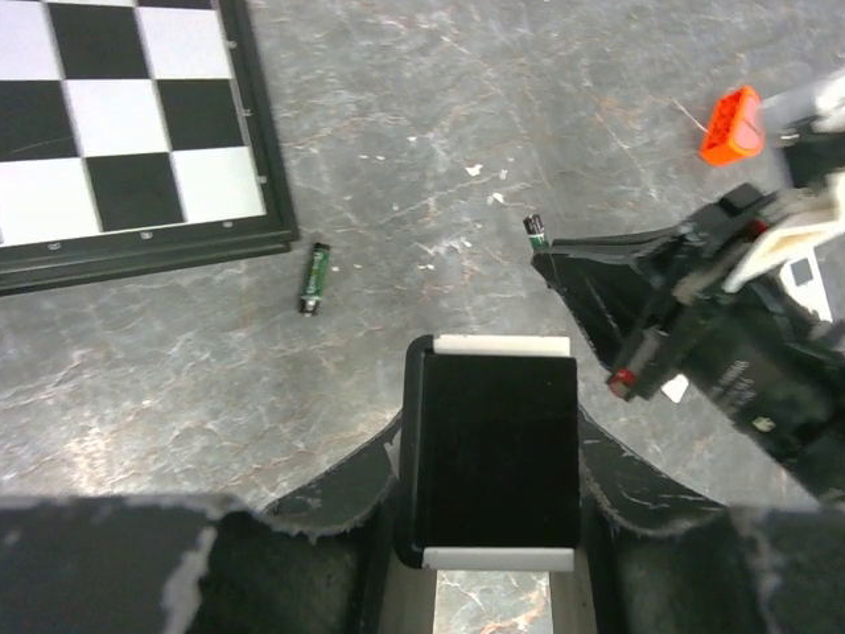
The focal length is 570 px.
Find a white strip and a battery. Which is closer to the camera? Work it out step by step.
White strip: at (535, 560), depth ≈ 7.0 cm
Battery: at (321, 251), depth ≈ 33.3 cm
Depths: 7.0 < 33.3
Answer: white strip
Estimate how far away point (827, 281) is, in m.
0.564
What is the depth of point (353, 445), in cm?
33.7
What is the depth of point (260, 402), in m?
0.316
